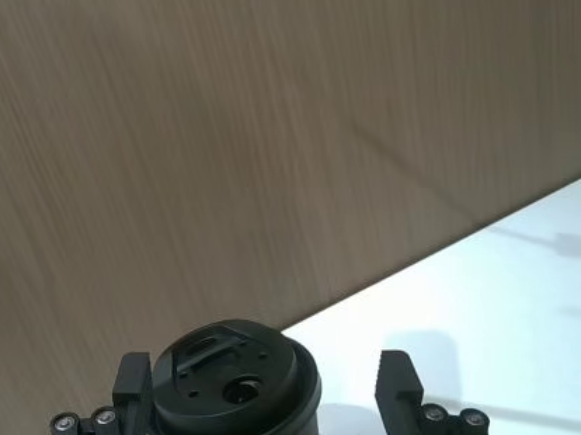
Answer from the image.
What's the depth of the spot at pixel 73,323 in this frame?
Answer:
The camera is 0.387 meters from the spot at pixel 73,323.
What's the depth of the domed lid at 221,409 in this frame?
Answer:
The camera is 0.237 meters from the domed lid at 221,409.
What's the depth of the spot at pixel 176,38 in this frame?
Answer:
The camera is 0.381 meters from the spot at pixel 176,38.
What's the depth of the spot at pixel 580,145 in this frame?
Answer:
The camera is 0.616 meters from the spot at pixel 580,145.
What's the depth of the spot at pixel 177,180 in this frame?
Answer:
The camera is 0.404 meters from the spot at pixel 177,180.
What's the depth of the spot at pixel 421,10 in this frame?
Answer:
The camera is 0.474 meters from the spot at pixel 421,10.
